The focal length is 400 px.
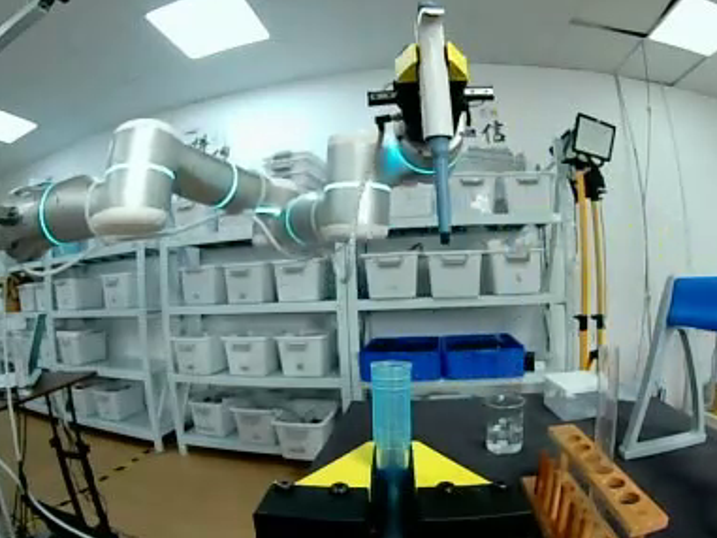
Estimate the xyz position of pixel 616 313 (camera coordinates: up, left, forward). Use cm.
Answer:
(-27.2, -173.9, 227.1)

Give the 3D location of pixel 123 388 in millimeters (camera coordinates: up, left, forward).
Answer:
(-846, 1795, 2514)

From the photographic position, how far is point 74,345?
243.5 cm

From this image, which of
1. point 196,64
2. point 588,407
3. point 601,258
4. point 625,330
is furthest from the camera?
point 196,64

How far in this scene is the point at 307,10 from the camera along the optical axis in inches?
79.05

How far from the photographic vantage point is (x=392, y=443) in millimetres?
99

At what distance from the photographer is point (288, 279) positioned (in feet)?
7.198

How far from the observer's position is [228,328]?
8.717ft

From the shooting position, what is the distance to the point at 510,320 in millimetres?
2433

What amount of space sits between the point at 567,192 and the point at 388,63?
1.583 m

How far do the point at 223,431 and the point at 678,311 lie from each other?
7.954ft

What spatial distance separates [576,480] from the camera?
1.327 ft

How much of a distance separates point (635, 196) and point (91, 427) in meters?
4.554

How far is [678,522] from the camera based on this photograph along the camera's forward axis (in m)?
0.252

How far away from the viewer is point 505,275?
1.893 metres

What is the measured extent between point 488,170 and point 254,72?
1842 mm

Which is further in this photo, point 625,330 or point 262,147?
point 262,147

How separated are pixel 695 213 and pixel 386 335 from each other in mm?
2556

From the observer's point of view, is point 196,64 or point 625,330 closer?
point 625,330

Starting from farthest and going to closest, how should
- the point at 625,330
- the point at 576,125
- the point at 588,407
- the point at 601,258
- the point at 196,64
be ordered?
the point at 196,64 > the point at 625,330 > the point at 601,258 > the point at 576,125 > the point at 588,407

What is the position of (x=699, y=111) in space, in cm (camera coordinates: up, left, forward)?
(142.5, -278.8, 221.5)

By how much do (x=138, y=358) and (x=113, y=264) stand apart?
0.807m

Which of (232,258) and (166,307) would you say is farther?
(232,258)
